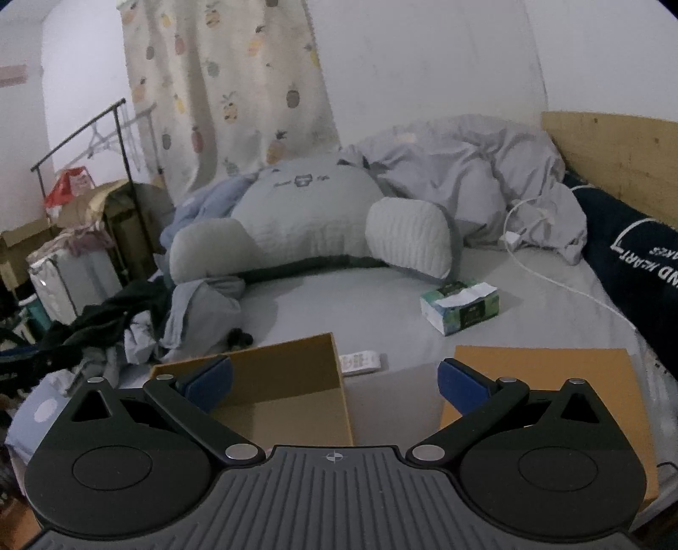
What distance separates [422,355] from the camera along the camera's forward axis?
532 mm

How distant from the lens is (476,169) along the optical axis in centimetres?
91.3

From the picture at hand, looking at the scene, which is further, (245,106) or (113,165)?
(113,165)

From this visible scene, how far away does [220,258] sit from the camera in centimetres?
78.2

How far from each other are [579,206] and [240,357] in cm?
95.9

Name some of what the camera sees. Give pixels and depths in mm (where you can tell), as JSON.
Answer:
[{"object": "dark pillow", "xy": [636, 262]}, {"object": "flat brown lid", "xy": [543, 380], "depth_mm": 349}, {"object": "white remote", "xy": [360, 363], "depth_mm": 529}, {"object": "green-and-white tissue pack", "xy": [460, 306], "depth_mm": 549}]

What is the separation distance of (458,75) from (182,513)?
162.2cm

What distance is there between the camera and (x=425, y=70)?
1.185 m

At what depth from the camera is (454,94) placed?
1.213 m

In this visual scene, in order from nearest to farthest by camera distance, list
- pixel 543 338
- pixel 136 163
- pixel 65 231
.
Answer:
pixel 543 338 < pixel 65 231 < pixel 136 163

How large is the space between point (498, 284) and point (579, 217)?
37.1 centimetres

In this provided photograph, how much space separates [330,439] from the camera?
0.409 meters

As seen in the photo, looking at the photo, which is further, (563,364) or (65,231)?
(65,231)

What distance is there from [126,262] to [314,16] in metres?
1.599

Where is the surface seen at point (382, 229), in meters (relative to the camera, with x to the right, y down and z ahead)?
(0.115, -0.132, 0.770)

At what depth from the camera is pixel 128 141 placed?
1.435 m

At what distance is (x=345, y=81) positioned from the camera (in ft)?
4.139

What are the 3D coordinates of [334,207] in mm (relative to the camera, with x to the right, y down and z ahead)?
(-3, -197, 811)
